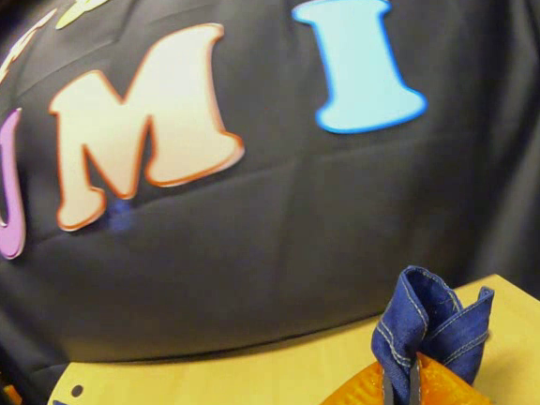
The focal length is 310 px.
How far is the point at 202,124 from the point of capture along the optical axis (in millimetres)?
444

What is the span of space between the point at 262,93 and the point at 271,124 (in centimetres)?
5.7

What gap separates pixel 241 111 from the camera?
441 mm

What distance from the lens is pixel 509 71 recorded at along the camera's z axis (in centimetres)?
38.1

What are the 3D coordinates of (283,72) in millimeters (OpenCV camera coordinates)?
(2, -221, 426)

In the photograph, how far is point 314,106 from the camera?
43.2 centimetres

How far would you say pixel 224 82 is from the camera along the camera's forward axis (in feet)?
1.430

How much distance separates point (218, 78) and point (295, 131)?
0.530ft

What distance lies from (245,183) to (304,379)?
327mm

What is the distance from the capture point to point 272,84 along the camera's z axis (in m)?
0.431

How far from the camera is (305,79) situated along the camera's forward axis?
425 mm

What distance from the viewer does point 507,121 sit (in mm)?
397

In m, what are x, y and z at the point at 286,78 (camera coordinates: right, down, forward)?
(0.008, -0.211, 0.427)

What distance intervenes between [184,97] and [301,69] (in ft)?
0.607

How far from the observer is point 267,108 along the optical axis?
0.439 meters

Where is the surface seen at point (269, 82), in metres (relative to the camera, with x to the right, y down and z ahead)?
(-0.017, -0.202, 0.431)
